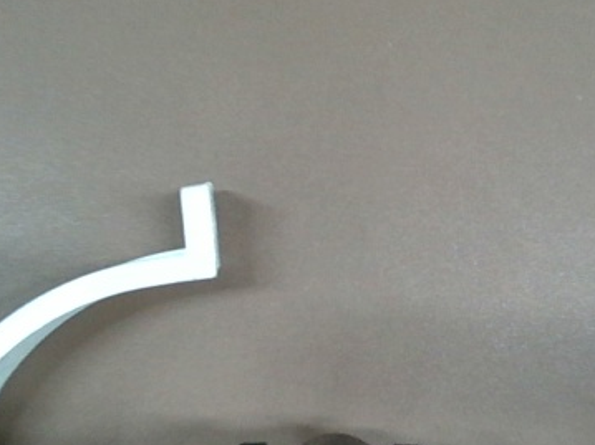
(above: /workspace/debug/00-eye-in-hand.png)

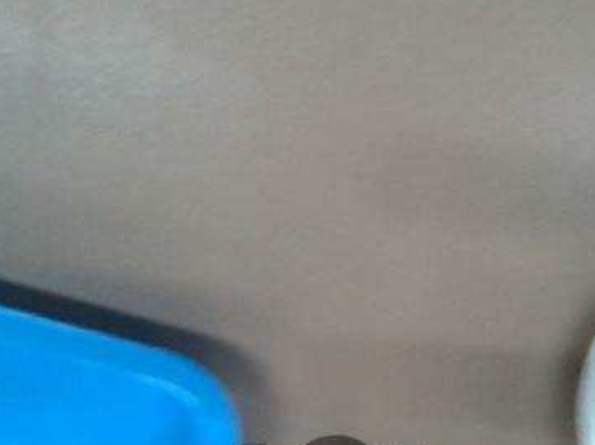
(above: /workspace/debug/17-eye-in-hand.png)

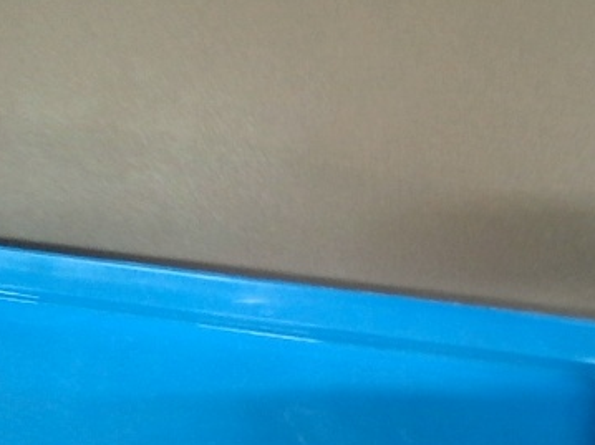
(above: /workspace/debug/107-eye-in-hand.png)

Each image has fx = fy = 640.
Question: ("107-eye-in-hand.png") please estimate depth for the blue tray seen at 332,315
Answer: 8.3in or so.

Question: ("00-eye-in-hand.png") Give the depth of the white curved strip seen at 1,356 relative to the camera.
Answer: Roughly 6.7in.

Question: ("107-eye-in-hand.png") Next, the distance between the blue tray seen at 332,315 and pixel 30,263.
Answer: Straight line: 4.1in.

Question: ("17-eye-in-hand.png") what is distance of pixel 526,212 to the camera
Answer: 10.3in or so.

